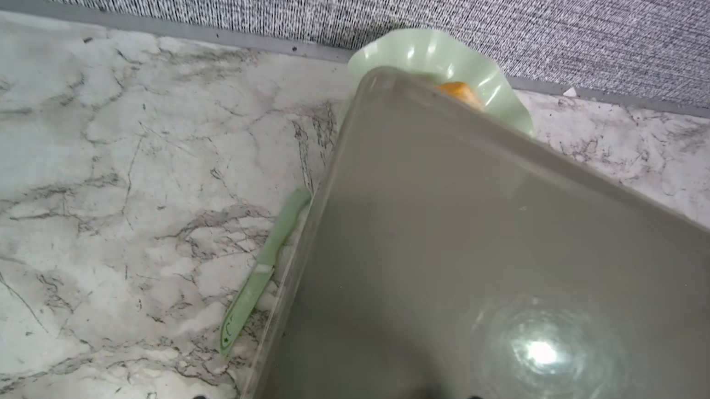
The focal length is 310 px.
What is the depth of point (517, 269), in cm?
11.7
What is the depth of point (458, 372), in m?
0.104
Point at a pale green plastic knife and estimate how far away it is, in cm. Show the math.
Position in the image: (253, 286)
Endpoints: (220, 348), (305, 189)
Size in pixels = sqrt((305 - 220)^2 + (348 - 189)^2) = 180 px
Physical size: about 16.2 cm
Distance from the camera = focal length * physical size / size in pixels = 310 * 16.2 / 180 = 27.9 cm
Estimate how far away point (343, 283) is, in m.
0.101
